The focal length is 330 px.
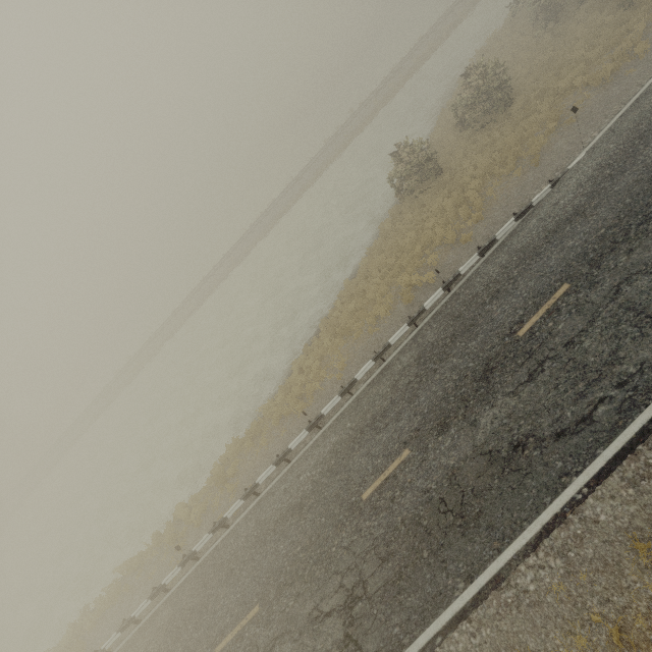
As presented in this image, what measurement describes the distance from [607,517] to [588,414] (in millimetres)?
2292

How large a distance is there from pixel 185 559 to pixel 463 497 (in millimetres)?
11973

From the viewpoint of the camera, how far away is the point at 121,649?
564 inches

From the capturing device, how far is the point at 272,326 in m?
24.2

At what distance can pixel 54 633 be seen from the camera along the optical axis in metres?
19.9

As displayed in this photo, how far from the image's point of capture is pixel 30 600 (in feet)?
81.0

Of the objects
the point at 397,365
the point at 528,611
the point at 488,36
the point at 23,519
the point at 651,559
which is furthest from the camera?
the point at 23,519

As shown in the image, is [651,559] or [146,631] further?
[146,631]

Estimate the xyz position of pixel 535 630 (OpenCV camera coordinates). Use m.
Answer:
(4.45, 6.46, 6.92)

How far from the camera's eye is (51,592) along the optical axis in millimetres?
23203

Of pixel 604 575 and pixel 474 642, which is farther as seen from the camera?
pixel 474 642

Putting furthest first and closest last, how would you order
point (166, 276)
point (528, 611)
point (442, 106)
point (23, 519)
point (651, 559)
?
1. point (166, 276)
2. point (23, 519)
3. point (442, 106)
4. point (528, 611)
5. point (651, 559)

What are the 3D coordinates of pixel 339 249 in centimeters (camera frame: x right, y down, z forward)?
(101, -567, 2402)

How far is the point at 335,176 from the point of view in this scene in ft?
112

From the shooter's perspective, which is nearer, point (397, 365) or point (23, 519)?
point (397, 365)

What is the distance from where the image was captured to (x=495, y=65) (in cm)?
1773

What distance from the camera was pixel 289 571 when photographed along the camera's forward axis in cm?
1108

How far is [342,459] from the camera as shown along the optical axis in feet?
40.3

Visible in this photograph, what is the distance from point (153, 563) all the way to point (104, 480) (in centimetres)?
1632
